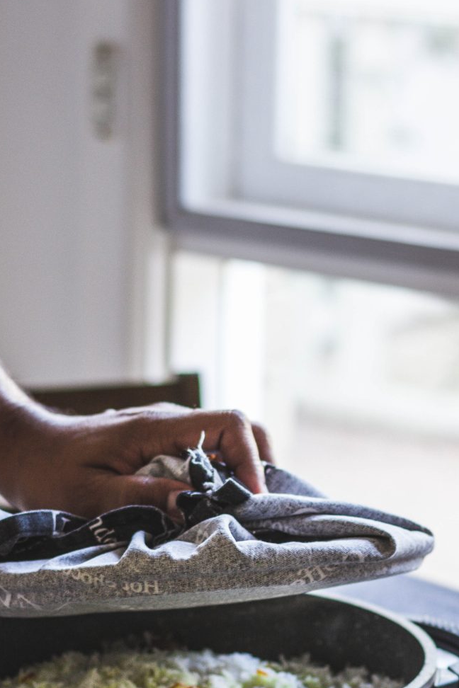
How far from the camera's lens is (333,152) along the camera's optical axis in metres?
2.43

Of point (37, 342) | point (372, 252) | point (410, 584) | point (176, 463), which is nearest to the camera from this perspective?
point (176, 463)

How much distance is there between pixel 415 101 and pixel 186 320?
577 millimetres

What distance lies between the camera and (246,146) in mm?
2457

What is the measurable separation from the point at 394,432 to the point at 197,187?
5.68 ft

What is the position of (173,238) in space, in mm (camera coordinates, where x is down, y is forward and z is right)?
(-192, 2454, -101)

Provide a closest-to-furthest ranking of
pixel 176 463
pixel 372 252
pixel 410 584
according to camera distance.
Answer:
pixel 176 463 < pixel 410 584 < pixel 372 252

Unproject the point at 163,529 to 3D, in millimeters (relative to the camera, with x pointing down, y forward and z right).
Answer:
(108, 779, -38)

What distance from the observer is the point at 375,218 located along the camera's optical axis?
2.29 meters

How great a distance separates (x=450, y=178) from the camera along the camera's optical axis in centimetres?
227

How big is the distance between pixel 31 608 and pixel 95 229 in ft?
5.88

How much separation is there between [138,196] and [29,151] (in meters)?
0.25

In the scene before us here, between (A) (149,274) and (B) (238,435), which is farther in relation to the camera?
(A) (149,274)

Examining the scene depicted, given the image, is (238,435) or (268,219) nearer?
(238,435)

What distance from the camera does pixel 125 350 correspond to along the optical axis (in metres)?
2.47

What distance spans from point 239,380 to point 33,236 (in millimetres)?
485

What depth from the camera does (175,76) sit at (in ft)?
7.72

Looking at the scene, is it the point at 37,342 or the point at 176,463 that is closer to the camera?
the point at 176,463

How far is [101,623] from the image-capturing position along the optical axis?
0.90m

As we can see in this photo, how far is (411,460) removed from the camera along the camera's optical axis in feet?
13.1

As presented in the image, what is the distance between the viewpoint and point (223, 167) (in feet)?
8.09

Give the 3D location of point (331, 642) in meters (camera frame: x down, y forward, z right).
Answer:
(0.20, 0.88, 0.07)

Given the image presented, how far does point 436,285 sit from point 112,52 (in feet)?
2.44
